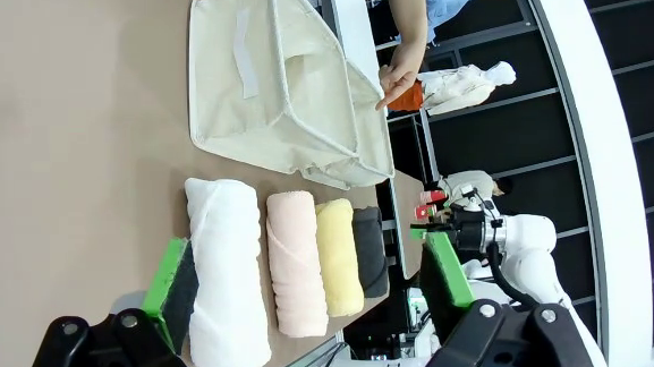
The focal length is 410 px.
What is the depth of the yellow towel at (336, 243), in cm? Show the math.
True size ≈ 20.6 cm
Opposite edges: (331, 201), (346, 315)
Size in the image = √((346 - 331)² + (315 - 201)²) = 115 px
Distance = focal length · true size / size in the image = 410 · 20.6 / 115 = 73.4 cm
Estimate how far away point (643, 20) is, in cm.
313.9
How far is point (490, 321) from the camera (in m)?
0.089
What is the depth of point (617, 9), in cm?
329.7
